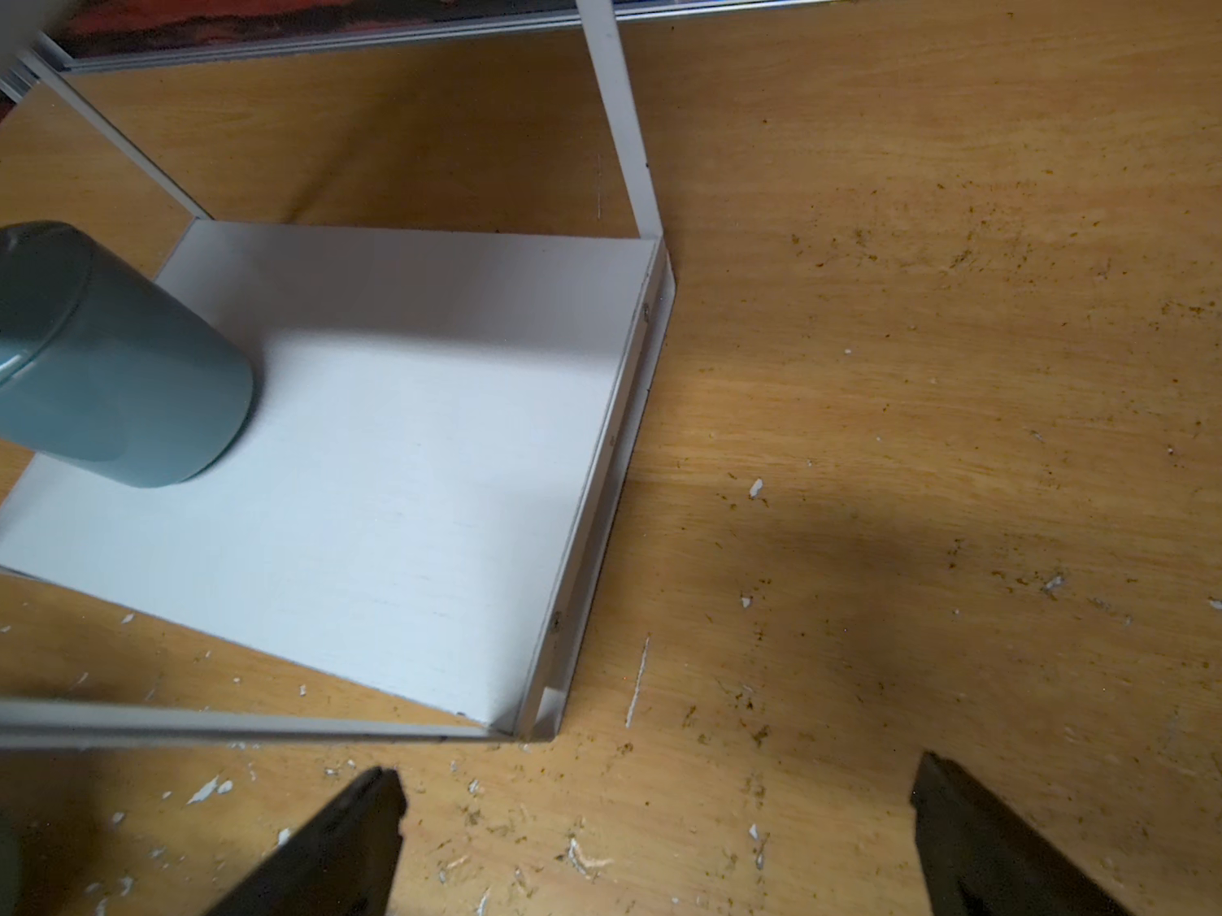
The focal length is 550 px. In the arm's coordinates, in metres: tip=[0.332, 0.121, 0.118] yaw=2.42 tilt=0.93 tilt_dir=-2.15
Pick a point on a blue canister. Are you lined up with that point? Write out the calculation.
Blue canister: at (36, 340)
Where the gripper would land if lowered vertically: (706, 780)
Offset right in the picture ≈ -0.205 m
Offset up in the picture ≈ 0.121 m
Picture right, in the arm's axes = (cos(yaw), sin(yaw)) = (cos(2.42), sin(2.42)) = (-0.751, 0.661)
Picture up, in the arm's axes = (-sin(yaw), cos(yaw)) = (-0.661, -0.751)
Move = offset right × picture right + offset up × picture up = -0.205 × (-0.751, 0.661) + 0.121 × (-0.661, -0.751) = (0.074, -0.226) m
Goal = tip + move = (0.332, 0.121) + (0.074, -0.226) = (0.406, -0.105) m
Distance to move = √(0.074² + (-0.226)²) = 0.238 m
Lined up (within 0.02 m)? 0.238 ≥ 0.02, so no
